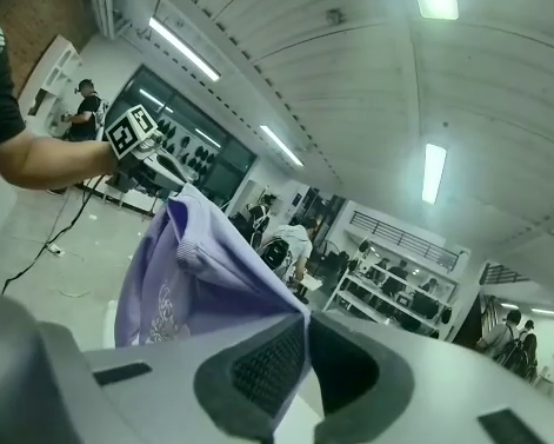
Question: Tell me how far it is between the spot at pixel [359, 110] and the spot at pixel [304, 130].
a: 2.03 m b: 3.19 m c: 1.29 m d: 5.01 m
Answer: c

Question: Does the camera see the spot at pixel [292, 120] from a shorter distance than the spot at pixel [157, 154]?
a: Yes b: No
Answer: b

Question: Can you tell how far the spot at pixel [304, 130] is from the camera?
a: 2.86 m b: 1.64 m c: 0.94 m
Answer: a

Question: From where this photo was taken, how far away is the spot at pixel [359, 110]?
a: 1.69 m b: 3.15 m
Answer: a

